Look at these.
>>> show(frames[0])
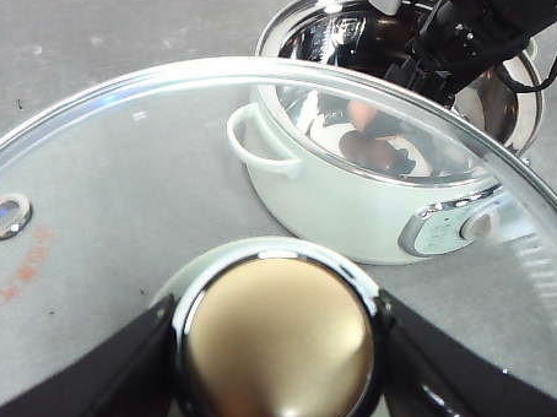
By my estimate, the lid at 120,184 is 51.4 cm from the camera.
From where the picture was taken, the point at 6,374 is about 42.3 cm away.
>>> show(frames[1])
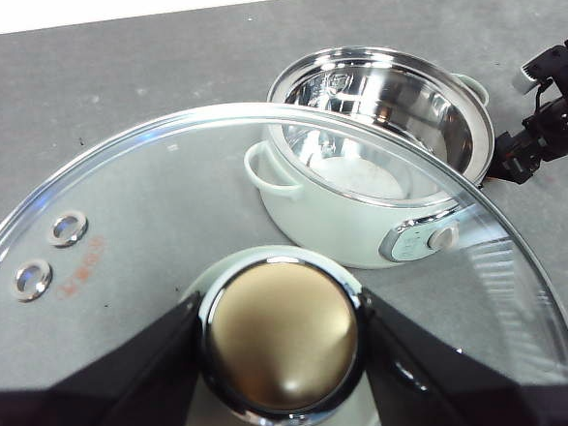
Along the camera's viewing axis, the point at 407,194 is 47.4 cm out.
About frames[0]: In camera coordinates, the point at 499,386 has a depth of 7.9 cm.
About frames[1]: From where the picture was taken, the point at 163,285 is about 47.0 cm away.
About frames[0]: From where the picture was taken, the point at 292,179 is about 43.0 cm away.
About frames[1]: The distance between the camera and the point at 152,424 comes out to 6.0 cm.
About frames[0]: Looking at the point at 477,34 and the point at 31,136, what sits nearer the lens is the point at 31,136.
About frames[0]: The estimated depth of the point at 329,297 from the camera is 10.6 cm.
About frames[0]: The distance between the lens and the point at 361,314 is 10.6 cm.
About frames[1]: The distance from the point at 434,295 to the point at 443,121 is 20.2 cm.
